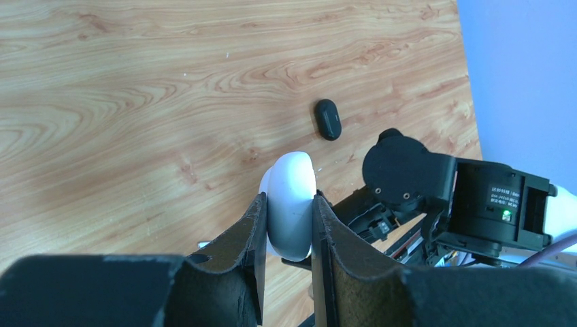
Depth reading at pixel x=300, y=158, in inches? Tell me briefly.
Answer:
5.6 inches, roughly.
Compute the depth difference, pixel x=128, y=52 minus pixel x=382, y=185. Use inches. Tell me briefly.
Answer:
That's about 3.3 inches.
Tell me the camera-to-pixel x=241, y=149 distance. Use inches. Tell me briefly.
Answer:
Somewhere near 15.7 inches.
